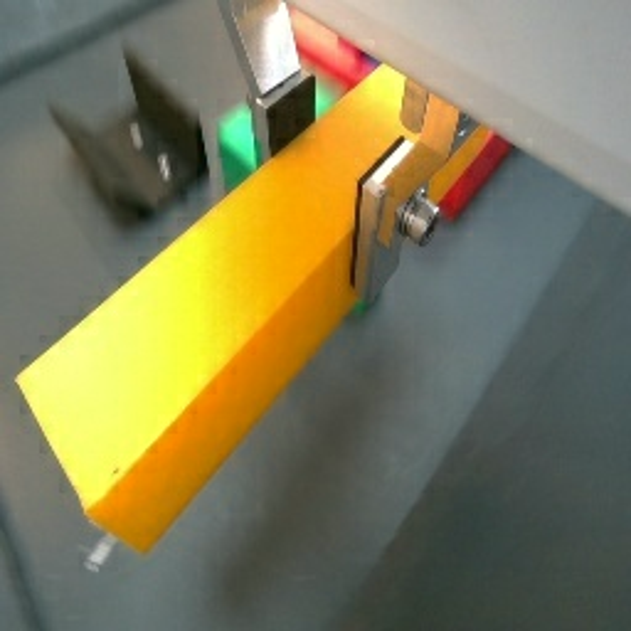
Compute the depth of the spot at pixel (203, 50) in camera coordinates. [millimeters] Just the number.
463
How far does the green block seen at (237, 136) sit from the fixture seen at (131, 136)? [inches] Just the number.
5.2
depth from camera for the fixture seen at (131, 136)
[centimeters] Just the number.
37.7
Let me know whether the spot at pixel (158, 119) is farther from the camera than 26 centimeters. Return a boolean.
True
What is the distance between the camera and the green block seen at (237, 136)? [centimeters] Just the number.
31.8
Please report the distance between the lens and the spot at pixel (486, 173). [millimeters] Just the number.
346
